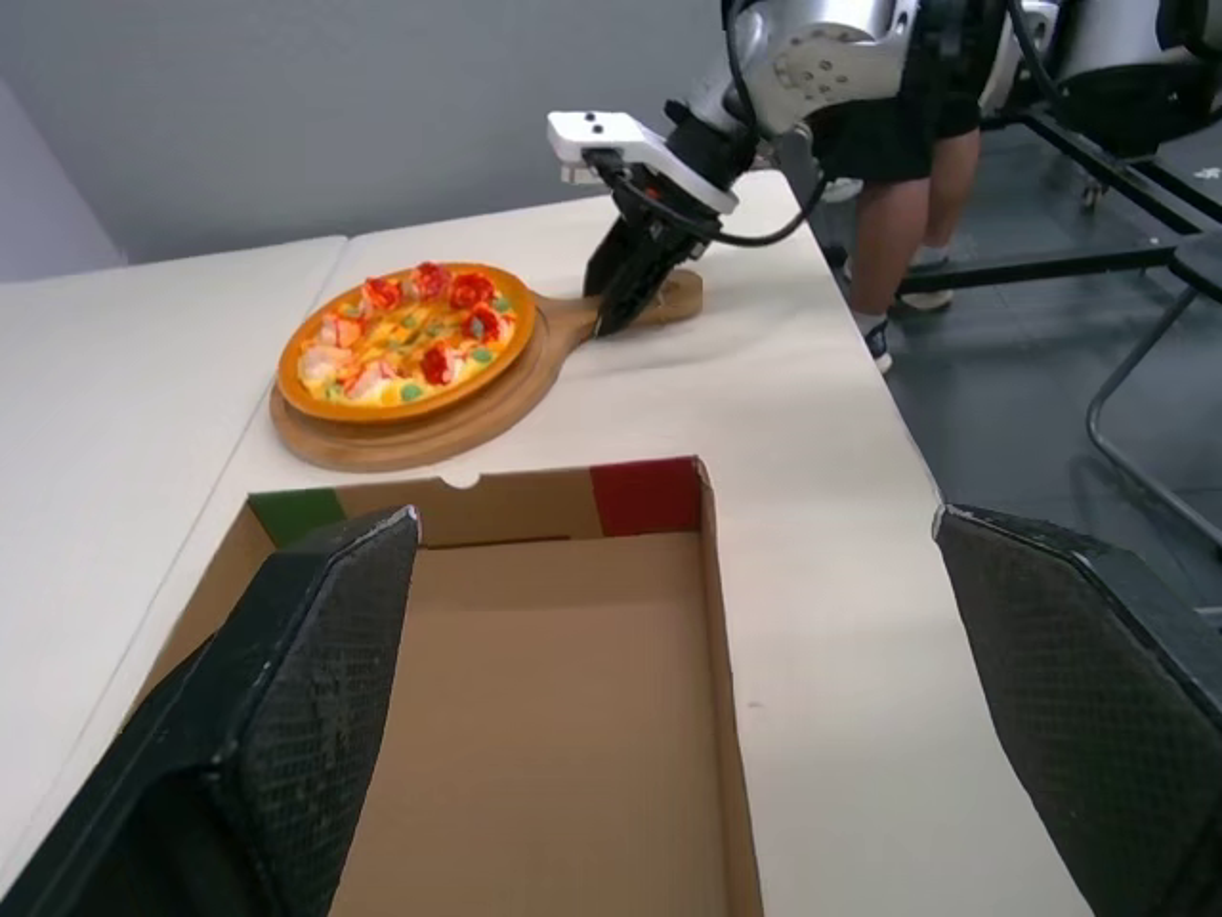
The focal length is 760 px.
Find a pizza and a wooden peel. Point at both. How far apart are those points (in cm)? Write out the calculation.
Pizza: at (405, 339), depth: about 49.6 cm
Wooden peel: at (340, 447), depth: about 45.5 cm
Gap in the image plane: about 7.7 cm
Depth gap = 49.6 - 45.5 = 4.1 cm
Distance = sqrt(gap in the image plane^2 + depth gap^2) = sqrt(7.7^2 + 4.1^2) = 8.7 cm
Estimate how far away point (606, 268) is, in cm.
50.4
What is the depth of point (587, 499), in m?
0.350
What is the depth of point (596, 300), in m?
0.514
